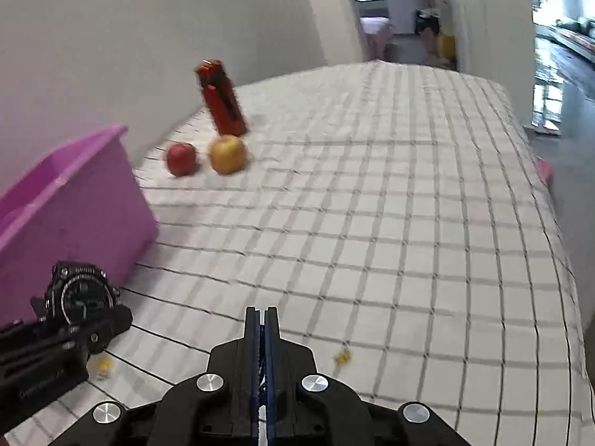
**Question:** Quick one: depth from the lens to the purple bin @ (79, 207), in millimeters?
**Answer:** 357mm

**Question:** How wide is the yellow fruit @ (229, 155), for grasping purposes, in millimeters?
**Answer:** 69mm

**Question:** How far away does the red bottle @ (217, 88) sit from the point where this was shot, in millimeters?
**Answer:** 638mm

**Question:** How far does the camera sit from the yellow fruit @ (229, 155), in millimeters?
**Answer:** 563mm

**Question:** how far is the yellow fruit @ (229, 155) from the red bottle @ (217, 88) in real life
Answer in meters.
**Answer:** 0.196m

